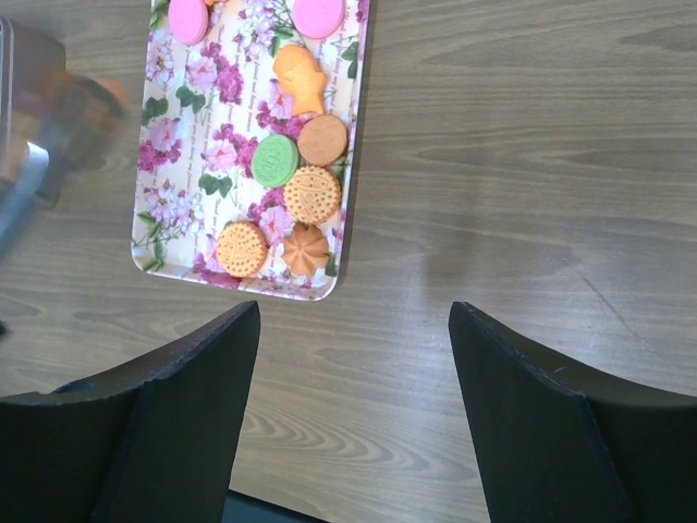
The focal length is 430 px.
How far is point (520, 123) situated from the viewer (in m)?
0.306

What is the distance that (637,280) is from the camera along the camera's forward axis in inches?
11.24

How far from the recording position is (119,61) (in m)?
0.425

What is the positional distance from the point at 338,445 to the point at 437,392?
3.89 inches

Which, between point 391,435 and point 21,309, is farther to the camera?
point 21,309

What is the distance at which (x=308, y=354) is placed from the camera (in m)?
0.366

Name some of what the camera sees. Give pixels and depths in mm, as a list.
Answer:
- tray (174, 207): 403 mm

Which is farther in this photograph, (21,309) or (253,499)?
(21,309)

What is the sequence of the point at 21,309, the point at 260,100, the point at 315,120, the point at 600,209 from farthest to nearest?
1. the point at 21,309
2. the point at 260,100
3. the point at 315,120
4. the point at 600,209

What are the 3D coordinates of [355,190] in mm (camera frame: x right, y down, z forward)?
(2, -60, 347)

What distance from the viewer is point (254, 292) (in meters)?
0.362

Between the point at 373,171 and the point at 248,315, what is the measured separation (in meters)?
0.230

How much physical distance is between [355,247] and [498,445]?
0.847 feet

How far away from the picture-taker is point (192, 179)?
394 millimetres

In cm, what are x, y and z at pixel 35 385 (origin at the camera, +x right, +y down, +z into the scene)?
(-36.1, 13.7, 47.8)

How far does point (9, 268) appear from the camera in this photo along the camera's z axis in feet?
1.597

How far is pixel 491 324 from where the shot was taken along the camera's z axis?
11.7cm

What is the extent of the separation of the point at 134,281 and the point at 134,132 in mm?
149
